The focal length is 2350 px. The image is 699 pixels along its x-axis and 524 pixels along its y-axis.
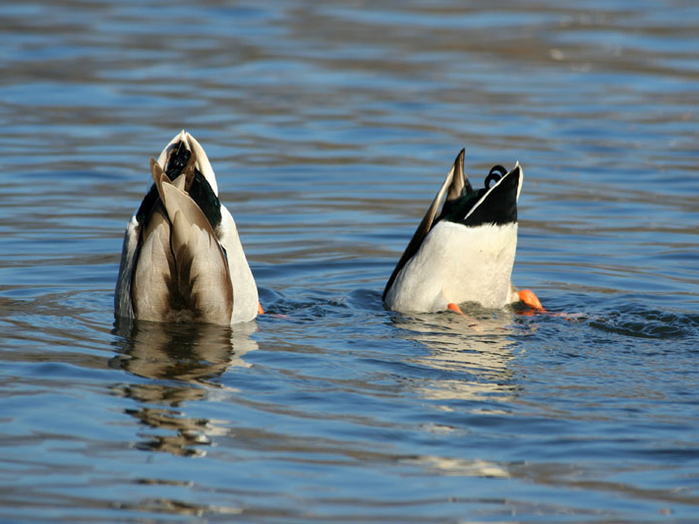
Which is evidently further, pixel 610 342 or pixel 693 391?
pixel 610 342

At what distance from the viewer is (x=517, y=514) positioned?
355 inches

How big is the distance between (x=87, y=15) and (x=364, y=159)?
1893 cm

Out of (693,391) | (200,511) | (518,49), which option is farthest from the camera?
(518,49)

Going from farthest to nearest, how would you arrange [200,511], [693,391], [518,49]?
[518,49], [693,391], [200,511]

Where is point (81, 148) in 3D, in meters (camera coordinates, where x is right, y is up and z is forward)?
(-2.96, 1.25, 25.89)

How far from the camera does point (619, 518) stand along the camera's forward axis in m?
8.93

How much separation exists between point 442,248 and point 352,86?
1847 cm

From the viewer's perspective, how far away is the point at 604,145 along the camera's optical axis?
86.8 ft

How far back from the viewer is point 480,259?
14.8m

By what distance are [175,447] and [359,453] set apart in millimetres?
802

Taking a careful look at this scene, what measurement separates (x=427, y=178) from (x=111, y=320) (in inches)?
387

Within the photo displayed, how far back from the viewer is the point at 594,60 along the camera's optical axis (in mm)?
36530

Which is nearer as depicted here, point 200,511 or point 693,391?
point 200,511

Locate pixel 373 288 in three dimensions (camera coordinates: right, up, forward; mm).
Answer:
(169, -191, 16859)

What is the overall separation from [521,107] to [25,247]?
12.6 meters

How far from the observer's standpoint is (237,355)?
1313cm

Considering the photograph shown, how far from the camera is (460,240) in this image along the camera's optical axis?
1455 cm

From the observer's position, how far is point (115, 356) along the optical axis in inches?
510

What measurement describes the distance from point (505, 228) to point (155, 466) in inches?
205

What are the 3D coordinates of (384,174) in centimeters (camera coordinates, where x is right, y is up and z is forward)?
(37, 91, 2439)

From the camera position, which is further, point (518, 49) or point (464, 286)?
point (518, 49)

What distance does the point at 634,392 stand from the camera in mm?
11508
